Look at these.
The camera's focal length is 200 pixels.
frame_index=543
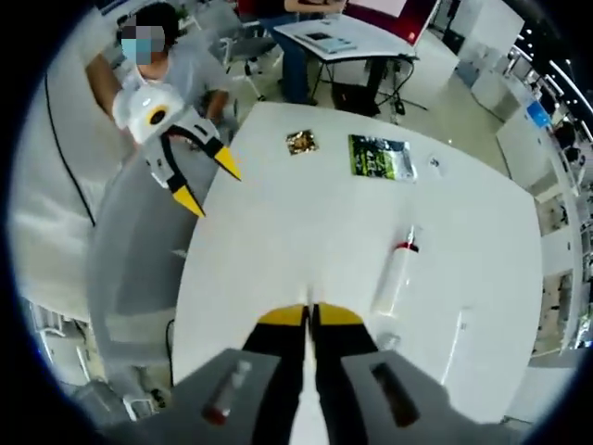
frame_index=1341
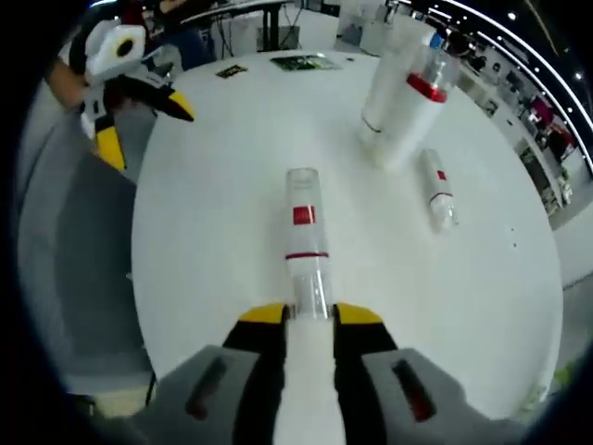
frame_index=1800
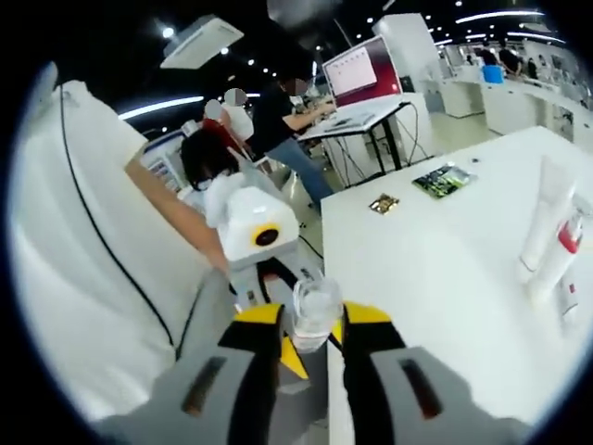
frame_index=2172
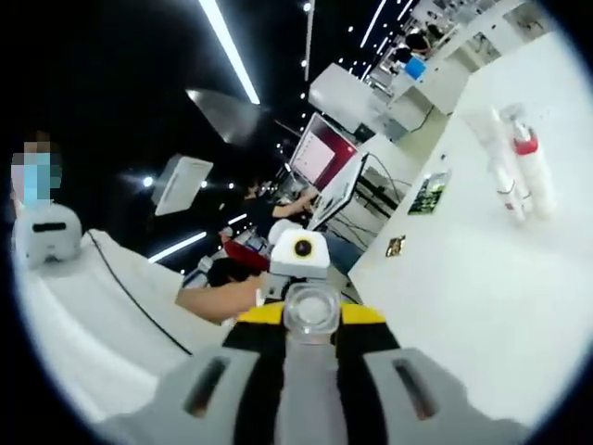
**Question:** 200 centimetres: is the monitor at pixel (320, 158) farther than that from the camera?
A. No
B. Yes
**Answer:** A

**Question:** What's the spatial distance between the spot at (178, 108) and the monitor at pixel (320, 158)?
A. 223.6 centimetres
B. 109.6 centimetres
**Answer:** A

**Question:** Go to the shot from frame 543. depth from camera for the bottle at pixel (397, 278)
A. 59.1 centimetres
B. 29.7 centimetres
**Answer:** B

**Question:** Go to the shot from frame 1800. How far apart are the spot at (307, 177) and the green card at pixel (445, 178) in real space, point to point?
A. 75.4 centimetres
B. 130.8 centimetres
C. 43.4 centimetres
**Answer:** B

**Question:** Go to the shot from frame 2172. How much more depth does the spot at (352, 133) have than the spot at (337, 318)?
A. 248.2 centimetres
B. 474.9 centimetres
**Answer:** B

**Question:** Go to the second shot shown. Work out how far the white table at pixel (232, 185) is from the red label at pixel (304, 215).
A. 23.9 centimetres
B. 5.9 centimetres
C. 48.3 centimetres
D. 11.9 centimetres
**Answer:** D

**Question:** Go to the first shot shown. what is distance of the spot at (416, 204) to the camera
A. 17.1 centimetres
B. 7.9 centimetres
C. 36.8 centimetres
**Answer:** C

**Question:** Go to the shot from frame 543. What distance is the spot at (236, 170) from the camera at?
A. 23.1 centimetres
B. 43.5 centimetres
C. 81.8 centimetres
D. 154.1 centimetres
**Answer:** A

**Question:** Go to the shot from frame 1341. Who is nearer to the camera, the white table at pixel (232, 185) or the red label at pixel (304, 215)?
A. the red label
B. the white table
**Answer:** A

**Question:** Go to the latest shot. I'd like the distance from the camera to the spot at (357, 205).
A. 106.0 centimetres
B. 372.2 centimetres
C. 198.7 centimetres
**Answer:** C

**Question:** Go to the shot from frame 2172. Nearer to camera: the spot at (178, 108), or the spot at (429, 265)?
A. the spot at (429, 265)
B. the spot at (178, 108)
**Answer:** A

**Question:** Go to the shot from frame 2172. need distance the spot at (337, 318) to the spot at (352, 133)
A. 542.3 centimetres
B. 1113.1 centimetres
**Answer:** A

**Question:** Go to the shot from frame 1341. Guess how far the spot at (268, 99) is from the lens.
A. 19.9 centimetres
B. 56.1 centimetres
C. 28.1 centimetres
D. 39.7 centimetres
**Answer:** C

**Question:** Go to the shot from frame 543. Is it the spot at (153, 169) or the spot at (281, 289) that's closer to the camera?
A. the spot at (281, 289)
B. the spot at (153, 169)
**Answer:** B

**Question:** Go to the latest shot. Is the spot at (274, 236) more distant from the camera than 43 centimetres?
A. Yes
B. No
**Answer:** B

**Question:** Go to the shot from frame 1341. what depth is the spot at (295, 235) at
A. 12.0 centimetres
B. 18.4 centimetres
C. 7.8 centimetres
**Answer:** A

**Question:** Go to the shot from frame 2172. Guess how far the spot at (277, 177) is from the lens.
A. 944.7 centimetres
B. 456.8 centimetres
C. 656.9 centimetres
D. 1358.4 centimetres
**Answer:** B

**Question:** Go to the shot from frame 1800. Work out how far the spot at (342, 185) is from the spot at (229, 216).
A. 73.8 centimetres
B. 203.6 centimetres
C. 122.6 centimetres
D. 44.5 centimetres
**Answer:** B

